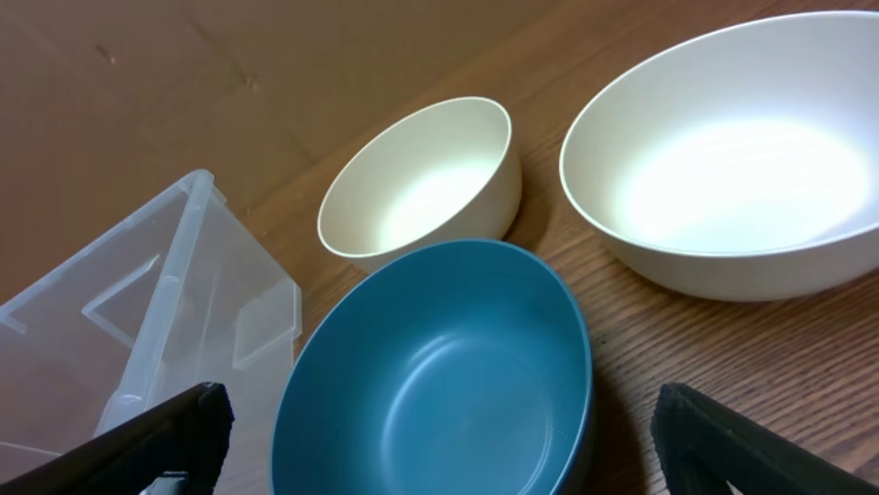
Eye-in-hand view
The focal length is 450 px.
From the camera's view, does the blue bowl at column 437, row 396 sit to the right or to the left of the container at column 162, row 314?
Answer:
right
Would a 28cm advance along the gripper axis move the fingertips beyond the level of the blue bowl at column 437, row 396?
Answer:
yes
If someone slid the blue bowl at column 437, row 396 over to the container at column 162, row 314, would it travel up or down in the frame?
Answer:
up
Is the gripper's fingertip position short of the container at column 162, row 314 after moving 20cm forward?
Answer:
no
